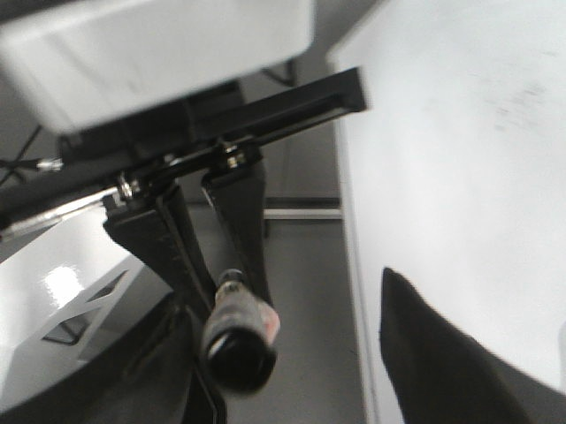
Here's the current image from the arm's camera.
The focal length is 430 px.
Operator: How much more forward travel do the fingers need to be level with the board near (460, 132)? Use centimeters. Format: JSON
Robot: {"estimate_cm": 37.4}
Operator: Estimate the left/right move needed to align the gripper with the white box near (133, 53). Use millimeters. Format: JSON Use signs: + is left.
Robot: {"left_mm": 34}
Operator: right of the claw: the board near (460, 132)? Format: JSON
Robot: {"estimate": true}
